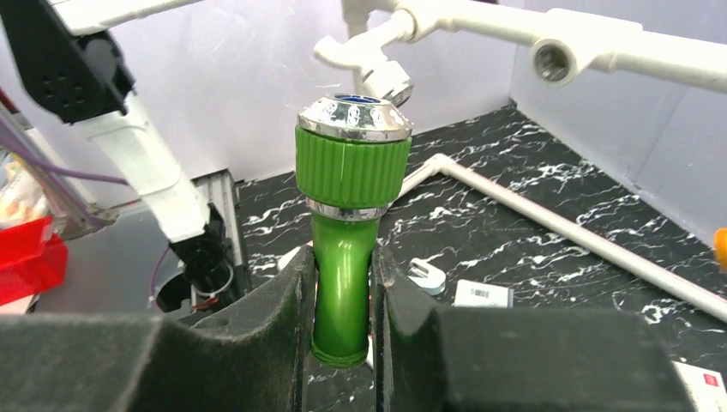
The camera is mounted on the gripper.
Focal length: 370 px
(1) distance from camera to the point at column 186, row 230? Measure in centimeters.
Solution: 50.2 cm
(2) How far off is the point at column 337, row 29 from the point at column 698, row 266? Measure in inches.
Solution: 28.9 in
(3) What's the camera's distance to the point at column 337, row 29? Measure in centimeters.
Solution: 73.1 cm
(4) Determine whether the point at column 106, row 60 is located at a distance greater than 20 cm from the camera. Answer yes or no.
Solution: Yes
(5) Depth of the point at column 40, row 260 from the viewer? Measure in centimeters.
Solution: 61.7 cm
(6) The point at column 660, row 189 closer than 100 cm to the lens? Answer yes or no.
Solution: Yes
